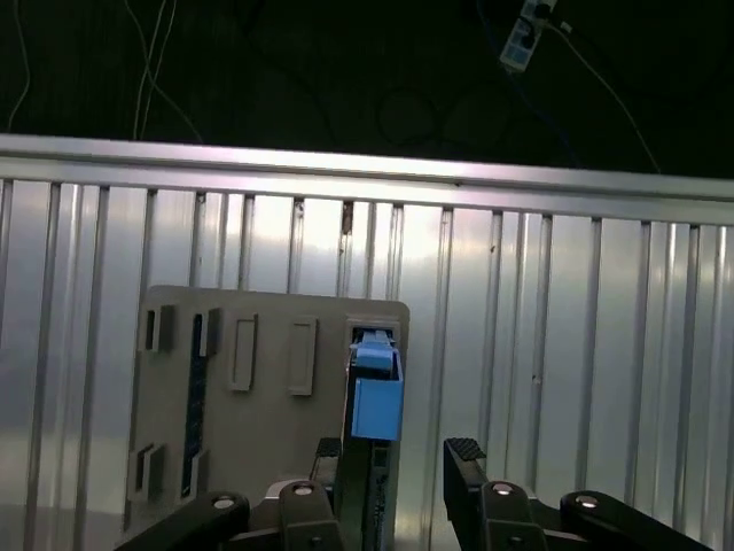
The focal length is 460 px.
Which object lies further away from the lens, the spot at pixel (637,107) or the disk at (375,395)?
spot at pixel (637,107)
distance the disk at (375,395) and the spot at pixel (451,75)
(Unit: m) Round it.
1.16
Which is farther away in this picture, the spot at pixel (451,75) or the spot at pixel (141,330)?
spot at pixel (451,75)
